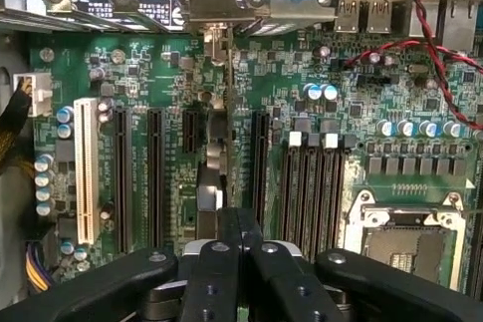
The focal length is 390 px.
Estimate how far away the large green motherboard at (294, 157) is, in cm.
23.9
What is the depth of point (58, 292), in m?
0.089
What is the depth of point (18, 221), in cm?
23.5
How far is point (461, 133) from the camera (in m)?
0.234
